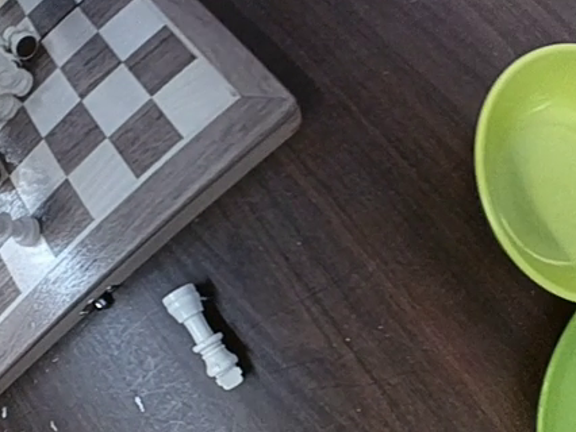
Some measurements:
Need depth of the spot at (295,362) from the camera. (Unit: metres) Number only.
0.218
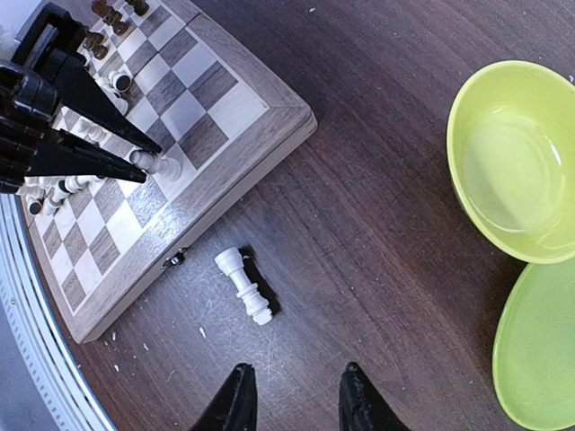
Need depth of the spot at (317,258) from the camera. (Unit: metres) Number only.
0.198
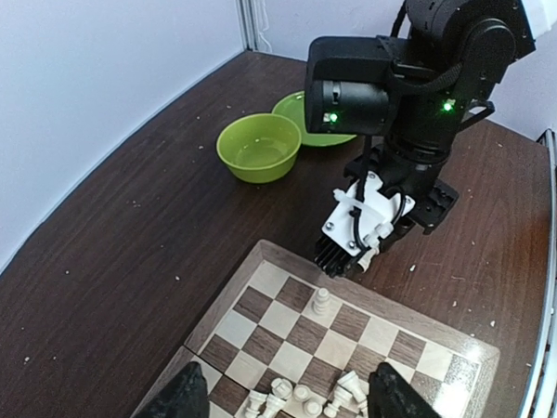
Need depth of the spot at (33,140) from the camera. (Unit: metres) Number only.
0.393
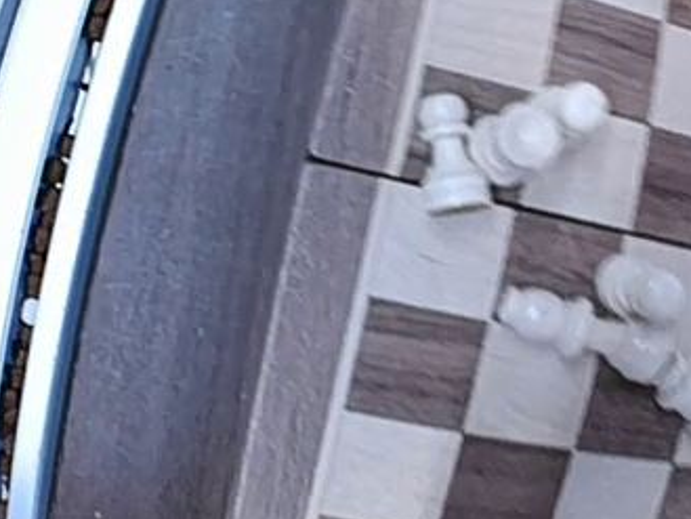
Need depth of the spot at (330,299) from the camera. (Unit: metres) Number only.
0.174
